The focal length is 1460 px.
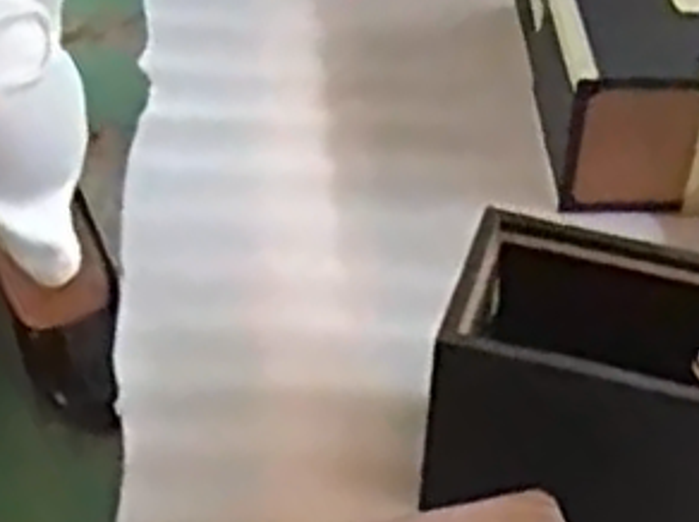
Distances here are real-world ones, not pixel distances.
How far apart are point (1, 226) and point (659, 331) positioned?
0.359 m

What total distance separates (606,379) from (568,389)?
0.063 ft

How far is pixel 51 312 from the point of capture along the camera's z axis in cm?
102.0

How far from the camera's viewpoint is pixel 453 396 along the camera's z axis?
71.7 centimetres

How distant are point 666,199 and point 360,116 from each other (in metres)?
0.233

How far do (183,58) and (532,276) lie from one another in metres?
0.414

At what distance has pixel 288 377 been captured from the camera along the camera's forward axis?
0.887 meters

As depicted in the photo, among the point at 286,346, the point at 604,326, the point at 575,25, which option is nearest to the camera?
the point at 604,326

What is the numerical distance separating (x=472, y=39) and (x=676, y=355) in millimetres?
472

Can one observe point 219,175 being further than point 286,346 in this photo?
Yes

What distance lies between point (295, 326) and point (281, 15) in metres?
0.336

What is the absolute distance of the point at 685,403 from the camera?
2.249 feet

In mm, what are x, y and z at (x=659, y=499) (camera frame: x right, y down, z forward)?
(149, 115, 692)

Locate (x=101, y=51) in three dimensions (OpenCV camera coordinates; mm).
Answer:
(-236, -200, 1435)

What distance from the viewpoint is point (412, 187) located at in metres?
1.038

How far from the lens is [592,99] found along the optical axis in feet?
3.121

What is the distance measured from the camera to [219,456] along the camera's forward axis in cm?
84.4

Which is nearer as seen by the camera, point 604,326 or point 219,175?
point 604,326

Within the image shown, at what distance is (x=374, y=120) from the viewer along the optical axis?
1.081m

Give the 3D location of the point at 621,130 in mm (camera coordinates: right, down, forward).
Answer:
(181, -87, 969)

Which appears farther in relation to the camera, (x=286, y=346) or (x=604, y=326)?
(x=286, y=346)

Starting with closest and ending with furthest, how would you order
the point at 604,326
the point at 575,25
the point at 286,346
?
the point at 604,326 → the point at 286,346 → the point at 575,25

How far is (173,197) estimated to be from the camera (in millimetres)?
967
